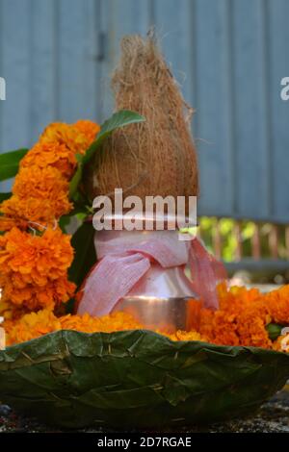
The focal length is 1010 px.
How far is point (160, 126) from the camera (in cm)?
103.7
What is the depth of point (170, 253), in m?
1.02
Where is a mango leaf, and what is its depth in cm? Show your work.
Location: (103, 135)
Opposite edges: (69, 195), (129, 111)
Size in the image = √((129 - 69)² + (195 - 111)²) = 103 px
Actual size ≈ 10.4 cm
Distance from the camera = focal length · actual size / size in the image = 1010 · 10.4 / 103 = 102.0 cm
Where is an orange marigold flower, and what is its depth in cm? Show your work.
Location: (71, 135)
Opposite edges: (41, 136), (95, 135)
Size in the image = √((95 - 41)² + (136 - 135)²) = 54 px
Actual size ≈ 5.7 cm
Distance from the camera = focal length · actual size / size in the image = 1010 · 5.7 / 54 = 106.6 cm
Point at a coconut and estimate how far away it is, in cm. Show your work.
Location: (152, 138)
Opposite edges: (143, 201), (150, 34)
Size in the image = √((150 - 143)² + (201 - 34)²) = 167 px
Actual size ≈ 17.2 cm
Distance from the camera = focal length · actual size / size in the image = 1010 · 17.2 / 167 = 104.0 cm
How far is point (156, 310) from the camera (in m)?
1.00
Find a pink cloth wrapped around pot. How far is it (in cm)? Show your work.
Location: (137, 263)
Opposite edges: (87, 277), (216, 260)
Size in the image = √((216 - 87)² + (277 - 260)²) = 130 px
Actual size ≈ 13.1 cm
Distance from the camera = focal length · actual size / size in the image = 1010 · 13.1 / 130 = 101.8 cm
